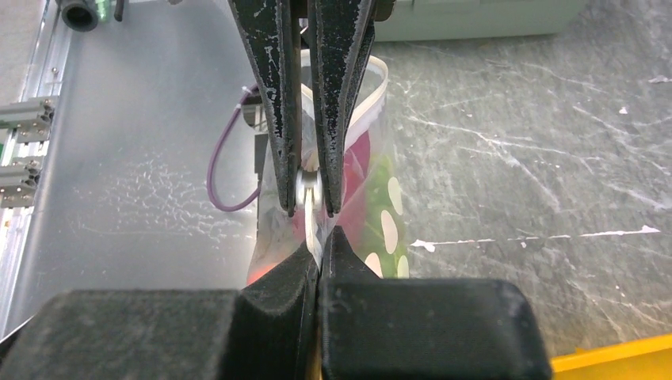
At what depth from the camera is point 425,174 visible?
0.510m

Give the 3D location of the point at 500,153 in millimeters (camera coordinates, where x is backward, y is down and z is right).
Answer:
(-507, -51, 234)

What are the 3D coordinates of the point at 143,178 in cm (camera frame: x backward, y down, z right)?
(-55.7, -1.6, -32.3)

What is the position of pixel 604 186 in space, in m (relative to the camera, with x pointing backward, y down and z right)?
(-0.477, -0.003, 0.368)

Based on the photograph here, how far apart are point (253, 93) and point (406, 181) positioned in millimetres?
293

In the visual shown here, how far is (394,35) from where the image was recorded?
55.8 centimetres

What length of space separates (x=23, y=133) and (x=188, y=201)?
358mm

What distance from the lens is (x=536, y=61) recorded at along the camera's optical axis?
1.781 ft

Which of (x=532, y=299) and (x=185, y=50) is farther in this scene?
(x=185, y=50)

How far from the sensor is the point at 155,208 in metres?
0.539

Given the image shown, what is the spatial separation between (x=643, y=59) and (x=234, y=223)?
2.212 feet

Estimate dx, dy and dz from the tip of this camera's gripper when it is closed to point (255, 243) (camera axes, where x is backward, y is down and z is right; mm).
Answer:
(-356, 62, -121)

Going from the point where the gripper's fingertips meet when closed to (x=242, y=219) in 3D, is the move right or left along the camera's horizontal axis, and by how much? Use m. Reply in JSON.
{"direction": "left", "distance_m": 0.143}

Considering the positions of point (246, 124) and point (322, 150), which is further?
point (246, 124)

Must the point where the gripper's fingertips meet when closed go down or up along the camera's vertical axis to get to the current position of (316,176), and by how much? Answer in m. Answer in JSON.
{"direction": "up", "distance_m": 0.023}

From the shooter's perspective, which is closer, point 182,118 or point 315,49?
point 315,49

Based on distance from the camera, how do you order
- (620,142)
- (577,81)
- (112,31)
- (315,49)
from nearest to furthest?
(315,49), (620,142), (577,81), (112,31)

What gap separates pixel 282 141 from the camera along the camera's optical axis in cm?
10.9

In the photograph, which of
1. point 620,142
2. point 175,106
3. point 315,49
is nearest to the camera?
point 315,49

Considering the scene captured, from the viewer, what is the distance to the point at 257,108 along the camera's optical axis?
561mm

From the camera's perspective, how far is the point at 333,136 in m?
0.108

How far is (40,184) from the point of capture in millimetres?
576

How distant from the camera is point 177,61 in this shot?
616 mm

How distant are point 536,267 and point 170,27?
736 mm

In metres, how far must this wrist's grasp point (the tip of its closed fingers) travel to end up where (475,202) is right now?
0.393

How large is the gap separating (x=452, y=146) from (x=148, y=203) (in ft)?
1.583

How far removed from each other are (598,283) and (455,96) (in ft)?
1.068
